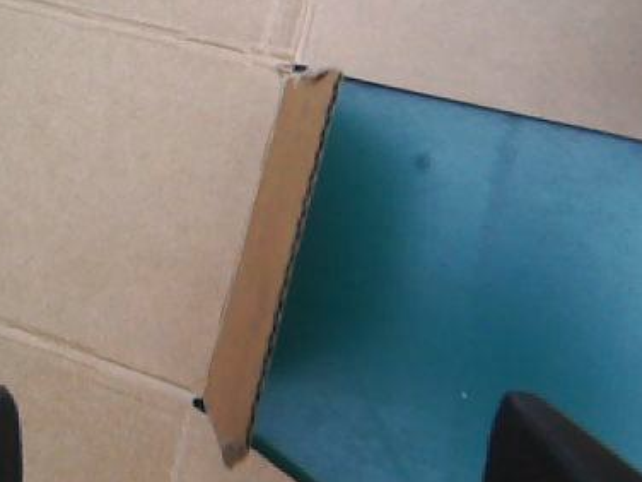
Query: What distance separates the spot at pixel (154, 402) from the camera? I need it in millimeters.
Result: 250 mm
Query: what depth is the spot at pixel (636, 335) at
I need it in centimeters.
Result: 22 cm
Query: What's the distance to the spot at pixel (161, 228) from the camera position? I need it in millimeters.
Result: 251 mm
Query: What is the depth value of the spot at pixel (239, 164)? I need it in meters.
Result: 0.25 m
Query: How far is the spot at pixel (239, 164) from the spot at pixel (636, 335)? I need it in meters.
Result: 0.11 m
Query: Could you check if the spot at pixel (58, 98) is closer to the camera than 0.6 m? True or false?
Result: true
